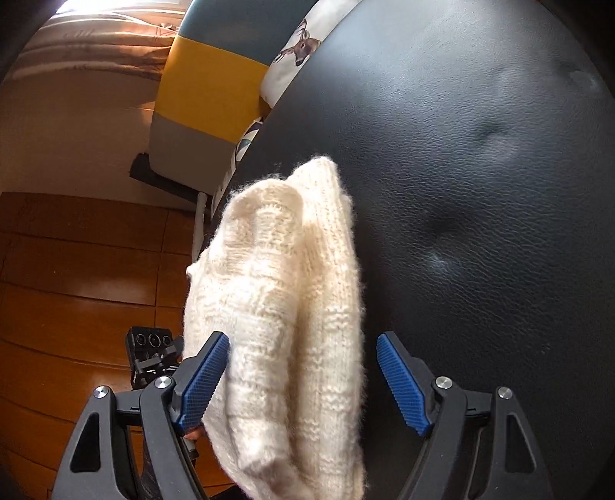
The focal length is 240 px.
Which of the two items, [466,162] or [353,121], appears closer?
[466,162]

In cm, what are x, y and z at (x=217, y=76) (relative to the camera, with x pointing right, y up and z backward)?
(-30.7, 68.8, -59.9)

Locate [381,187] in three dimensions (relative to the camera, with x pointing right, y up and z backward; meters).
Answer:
(0.046, 0.047, -0.127)

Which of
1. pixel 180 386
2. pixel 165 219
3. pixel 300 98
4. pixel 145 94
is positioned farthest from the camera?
pixel 165 219

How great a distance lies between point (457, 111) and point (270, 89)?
67.5cm

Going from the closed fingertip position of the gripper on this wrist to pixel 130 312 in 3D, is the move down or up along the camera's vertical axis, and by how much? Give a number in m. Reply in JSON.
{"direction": "down", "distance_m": 0.223}

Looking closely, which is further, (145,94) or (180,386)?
(145,94)

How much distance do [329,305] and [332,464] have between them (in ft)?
0.286

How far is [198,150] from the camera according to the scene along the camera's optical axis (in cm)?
89.4

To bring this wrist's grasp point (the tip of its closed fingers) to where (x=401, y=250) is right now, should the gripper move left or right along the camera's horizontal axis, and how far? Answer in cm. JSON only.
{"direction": "right", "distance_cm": 4.8}

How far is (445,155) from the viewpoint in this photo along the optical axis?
0.090 metres

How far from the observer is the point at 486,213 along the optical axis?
73 millimetres

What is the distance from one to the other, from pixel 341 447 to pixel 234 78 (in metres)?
0.959

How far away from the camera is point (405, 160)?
11.2 centimetres

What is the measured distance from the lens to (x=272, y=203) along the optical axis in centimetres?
11.8

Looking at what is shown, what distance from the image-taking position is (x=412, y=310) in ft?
0.336

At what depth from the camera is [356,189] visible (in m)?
0.146

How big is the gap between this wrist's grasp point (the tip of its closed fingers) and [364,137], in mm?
132

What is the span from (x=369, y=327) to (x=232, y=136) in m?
0.974

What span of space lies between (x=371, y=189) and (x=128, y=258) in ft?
5.182

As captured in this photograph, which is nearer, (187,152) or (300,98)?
(300,98)

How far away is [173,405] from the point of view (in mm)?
62

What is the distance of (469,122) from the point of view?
7.6 centimetres

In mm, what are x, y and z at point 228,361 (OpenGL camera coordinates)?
(-37, -45, -105)

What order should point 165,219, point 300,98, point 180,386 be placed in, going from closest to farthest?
1. point 180,386
2. point 300,98
3. point 165,219

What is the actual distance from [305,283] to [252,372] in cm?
5.0

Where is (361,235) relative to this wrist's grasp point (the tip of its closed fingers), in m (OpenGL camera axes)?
(0.034, 0.056, -0.009)
